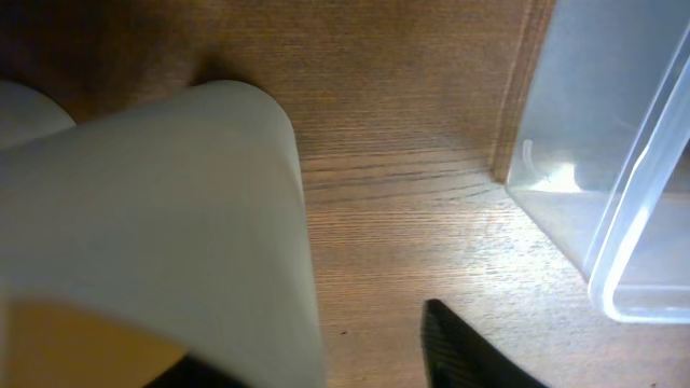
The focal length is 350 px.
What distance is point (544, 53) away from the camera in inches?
7.00

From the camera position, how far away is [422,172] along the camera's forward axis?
0.707ft

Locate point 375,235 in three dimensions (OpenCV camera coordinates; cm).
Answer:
(2.0, 2.7, 23.2)

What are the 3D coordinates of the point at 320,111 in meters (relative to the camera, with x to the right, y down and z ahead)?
(-0.014, -0.046, 0.194)

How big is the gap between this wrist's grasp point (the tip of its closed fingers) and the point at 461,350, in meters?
0.038

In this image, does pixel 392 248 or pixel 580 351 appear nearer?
pixel 392 248

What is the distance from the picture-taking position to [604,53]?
0.134m

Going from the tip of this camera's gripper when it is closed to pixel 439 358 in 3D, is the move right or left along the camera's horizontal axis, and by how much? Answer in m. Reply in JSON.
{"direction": "right", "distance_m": 0.023}

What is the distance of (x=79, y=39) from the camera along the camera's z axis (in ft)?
0.551

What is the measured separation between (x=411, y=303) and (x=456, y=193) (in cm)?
9.2

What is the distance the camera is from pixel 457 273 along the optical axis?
0.252 m

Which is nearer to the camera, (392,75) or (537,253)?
(392,75)

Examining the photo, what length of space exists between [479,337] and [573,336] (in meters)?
0.295

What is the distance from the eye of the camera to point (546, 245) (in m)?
0.249

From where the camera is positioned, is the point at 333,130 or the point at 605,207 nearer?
the point at 605,207

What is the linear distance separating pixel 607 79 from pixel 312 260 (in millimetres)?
182

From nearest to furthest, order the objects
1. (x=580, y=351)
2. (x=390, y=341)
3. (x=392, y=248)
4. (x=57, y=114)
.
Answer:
1. (x=57, y=114)
2. (x=392, y=248)
3. (x=390, y=341)
4. (x=580, y=351)

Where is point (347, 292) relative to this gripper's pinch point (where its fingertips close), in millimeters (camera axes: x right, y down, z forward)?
(2, 36, 155)

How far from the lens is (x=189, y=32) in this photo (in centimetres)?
17.1

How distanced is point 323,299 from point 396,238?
0.069 metres

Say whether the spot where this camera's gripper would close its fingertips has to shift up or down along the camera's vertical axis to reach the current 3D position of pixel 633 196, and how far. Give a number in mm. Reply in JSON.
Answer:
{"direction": "up", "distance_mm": 33}

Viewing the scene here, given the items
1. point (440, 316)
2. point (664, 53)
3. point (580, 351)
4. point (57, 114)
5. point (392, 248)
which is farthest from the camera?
point (580, 351)

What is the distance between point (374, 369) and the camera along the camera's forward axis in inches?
11.35

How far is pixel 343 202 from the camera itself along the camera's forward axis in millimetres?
219

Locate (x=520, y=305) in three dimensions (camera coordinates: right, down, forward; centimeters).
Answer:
(13.7, 8.7, 27.3)

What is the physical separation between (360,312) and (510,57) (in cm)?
19.3

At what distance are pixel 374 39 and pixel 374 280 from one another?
15.7cm
